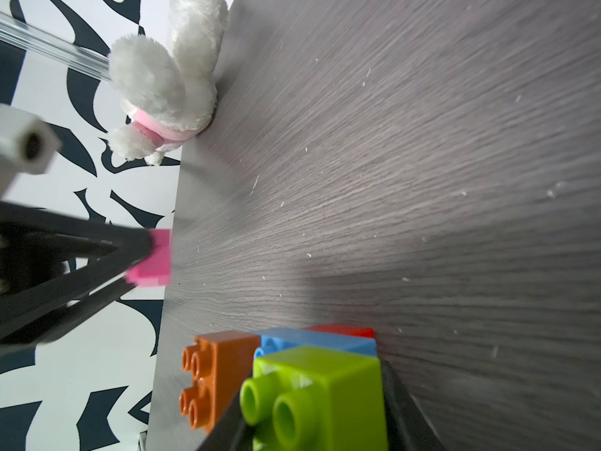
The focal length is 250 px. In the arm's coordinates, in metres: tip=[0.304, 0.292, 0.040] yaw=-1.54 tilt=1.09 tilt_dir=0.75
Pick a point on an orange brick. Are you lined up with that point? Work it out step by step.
Orange brick: at (218, 375)
Where the gripper would land if lowered straight down: (376, 362)
Error right in the image ≈ -0.023 m
Error up in the image ≈ -0.001 m
Image right, in the arm's axes = (cos(yaw), sin(yaw)) = (cos(-1.54), sin(-1.54)) = (0.031, -1.000)
Image up, in the arm's axes = (-sin(yaw), cos(yaw)) = (1.000, 0.031)
Move = error right * image right + error up * image up = -0.023 * (0.031, -1.000) + (-0.001) * (1.000, 0.031) = (-0.002, 0.023) m
Target = tip + move = (0.304, 0.292) + (-0.002, 0.023) = (0.302, 0.315) m
Distance to move = sqrt((-0.002)^2 + 0.023^2) = 0.023 m
Lined up (within 0.02 m)? 0.023 >= 0.02, so no
